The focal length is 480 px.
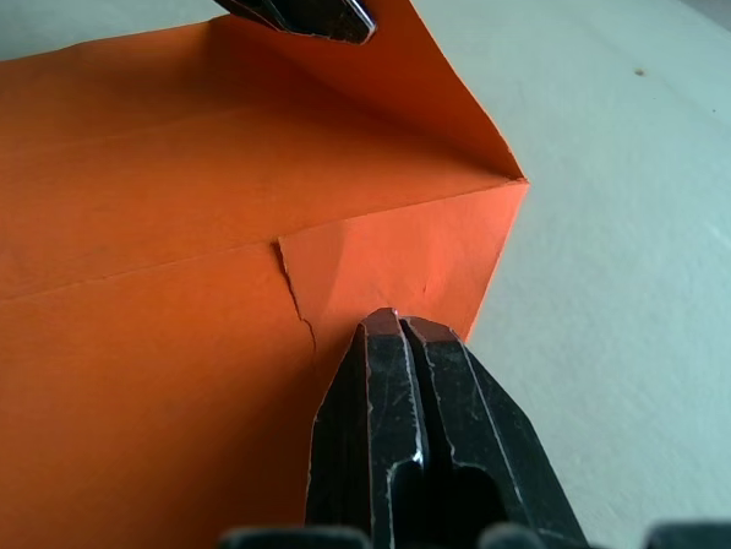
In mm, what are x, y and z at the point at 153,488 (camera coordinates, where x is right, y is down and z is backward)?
(-37, 37, -83)

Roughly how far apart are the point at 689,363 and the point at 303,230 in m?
0.098

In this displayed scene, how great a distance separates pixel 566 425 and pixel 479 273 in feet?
0.127

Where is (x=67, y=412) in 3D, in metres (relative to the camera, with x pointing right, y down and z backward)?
(-0.055, 0.026, -0.089)

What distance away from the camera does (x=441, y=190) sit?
125 mm

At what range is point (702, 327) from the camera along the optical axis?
0.392 ft

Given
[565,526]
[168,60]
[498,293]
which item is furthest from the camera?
[168,60]

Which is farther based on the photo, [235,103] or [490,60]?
[490,60]

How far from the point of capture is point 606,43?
0.181 metres

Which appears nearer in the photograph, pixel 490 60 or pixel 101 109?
pixel 101 109

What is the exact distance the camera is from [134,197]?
0.114 m

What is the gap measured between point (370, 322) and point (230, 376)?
0.098ft

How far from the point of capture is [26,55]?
0.460ft

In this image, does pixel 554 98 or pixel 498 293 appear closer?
pixel 498 293

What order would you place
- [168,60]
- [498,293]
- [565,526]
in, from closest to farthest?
1. [565,526]
2. [498,293]
3. [168,60]

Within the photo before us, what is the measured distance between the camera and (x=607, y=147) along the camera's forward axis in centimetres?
15.1

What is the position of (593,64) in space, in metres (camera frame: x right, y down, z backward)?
(0.083, -0.077, -0.173)

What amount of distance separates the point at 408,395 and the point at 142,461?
52mm

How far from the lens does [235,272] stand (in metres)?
0.107

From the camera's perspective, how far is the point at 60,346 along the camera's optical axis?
9.5 cm

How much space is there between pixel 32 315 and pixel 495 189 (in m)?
0.113

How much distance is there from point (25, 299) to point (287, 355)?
56 mm

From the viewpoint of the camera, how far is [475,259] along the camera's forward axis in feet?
0.387
